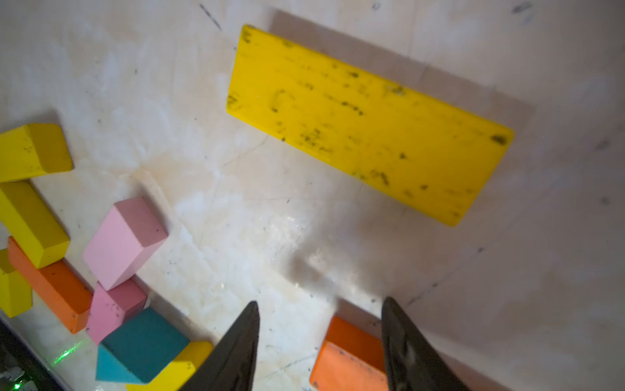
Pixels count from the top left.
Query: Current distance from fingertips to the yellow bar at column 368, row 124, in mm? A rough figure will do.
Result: around 77 millimetres
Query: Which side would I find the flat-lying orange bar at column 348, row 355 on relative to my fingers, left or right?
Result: right
